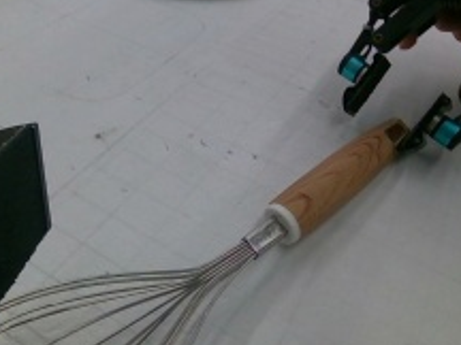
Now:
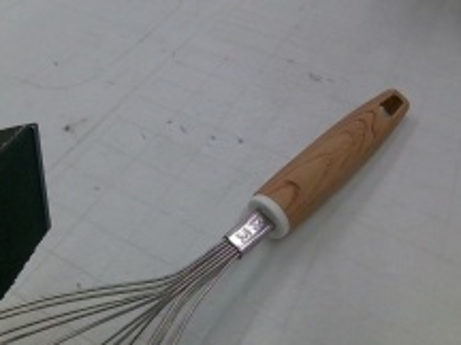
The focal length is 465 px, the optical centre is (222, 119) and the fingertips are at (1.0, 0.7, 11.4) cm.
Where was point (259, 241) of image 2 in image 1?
[272, 245]
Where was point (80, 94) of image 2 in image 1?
[110, 107]
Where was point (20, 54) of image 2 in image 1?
[56, 68]
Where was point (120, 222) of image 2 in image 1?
[146, 221]
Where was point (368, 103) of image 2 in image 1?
[373, 129]
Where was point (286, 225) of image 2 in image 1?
[297, 233]
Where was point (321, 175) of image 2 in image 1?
[330, 191]
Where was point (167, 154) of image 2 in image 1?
[188, 164]
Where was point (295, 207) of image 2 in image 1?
[307, 217]
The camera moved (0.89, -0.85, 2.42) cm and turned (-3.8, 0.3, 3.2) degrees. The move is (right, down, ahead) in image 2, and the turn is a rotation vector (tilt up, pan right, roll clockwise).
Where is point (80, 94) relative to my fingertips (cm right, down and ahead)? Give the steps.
In image 1: (110, 107)
Lens distortion: small
Without the rotation = (110, 107) rotated by (3.8, -0.3, -3.2) degrees = (106, 82)
Shift in x = 106 - 80 = 26 px
Pixels from centre = 106 - 222 = -116 px
Depth = (focal length × move right - pixels from centre × move ahead) / shift = (465 × 0.89 - (-116) × 2.42) / 26 = (413.85 - (-280.72)) / 26 = 694.57 / 26 = 26.7 cm
Right of the camera = (x - centre x) × depth / focal length = (80 - 222) × 26.7 / 465 = -8.2 cm
Down from the camera = (y - centre y) × depth / focal length = (94 - 119) × 26.7 / 465 = -1.4 cm
From the fingertips = (right, down, depth) - fingertips = (-8.2, -1.4, 26.7) - (1.0, 0.7, 11.4) = (-9.2, -2.1, 15.3) cm
Between the fingers? no
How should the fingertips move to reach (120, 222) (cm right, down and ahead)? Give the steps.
In image 1: (146, 221)
Lens distortion: small
Without the rotation = (146, 221) rotated by (3.8, -0.3, -3.2) degrees = (149, 193)
Shift in x = 149 - 120 = 29 px
Pixels from centre = 149 - 222 = -73 px
Depth = (focal length × move right - pixels from centre × move ahead) / shift = (465 × 0.89 - (-73) × 2.42) / 29 = (413.85 - (-176.66)) / 29 = 590.51 / 29 = 20.4 cm
Right of the camera = (x - centre x) × depth / focal length = (120 - 222) × 20.4 / 465 = -4.5 cm
Down from the camera = (y - centre y) × depth / focal length = (222 - 119) × 20.4 / 465 = 4.5 cm
From the fingertips = (right, down, depth) - fingertips = (-4.5, 4.5, 20.4) - (1.0, 0.7, 11.4) = (-5.5, 3.8, 9.0) cm
Between the fingers? no
